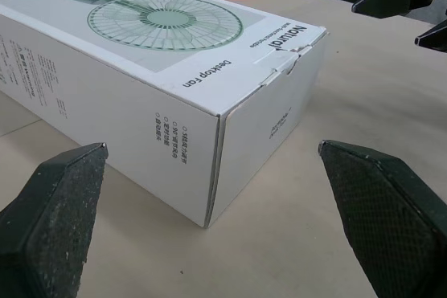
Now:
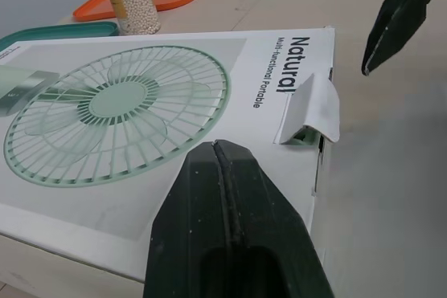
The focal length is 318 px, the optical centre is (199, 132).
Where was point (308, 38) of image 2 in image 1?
[305, 28]
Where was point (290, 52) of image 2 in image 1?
[289, 31]
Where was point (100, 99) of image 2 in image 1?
[156, 14]
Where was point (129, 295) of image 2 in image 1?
[138, 107]
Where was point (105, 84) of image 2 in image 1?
[162, 9]
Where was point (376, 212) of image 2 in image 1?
[306, 162]
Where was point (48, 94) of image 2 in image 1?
[122, 2]
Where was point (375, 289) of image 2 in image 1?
[282, 195]
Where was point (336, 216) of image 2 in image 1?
[279, 155]
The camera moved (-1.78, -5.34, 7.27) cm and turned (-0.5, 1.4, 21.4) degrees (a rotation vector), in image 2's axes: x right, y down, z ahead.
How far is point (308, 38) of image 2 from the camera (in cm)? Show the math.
Same point in image 1: (305, 28)
Lens distortion: small
With the camera's turn undone = (305, 28) rotated by (0.5, -1.4, -21.4) degrees = (251, -4)
Parallax in x = 251 - 308 = -57 px
Pixels from centre = 251 - 199 = 52 px
Depth = (focal length * move right - pixels from centre * move ahead) / parallax = (318 * (-1.78) - 52 * 7.27) / (-57) = (-566.04 - 378.04) / (-57) = -944.08 / (-57) = 16.6 cm
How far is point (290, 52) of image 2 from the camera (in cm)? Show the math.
Same point in image 1: (289, 31)
Lens distortion: small
With the camera's turn undone = (289, 31) rotated by (0.5, -1.4, -21.4) degrees = (238, 4)
Parallax in x = 238 - 290 = -52 px
Pixels from centre = 238 - 199 = 39 px
Depth = (focal length * move right - pixels from centre * move ahead) / parallax = (318 * (-1.78) - 39 * 7.27) / (-52) = (-566.04 - 283.53) / (-52) = -849.57 / (-52) = 16.3 cm
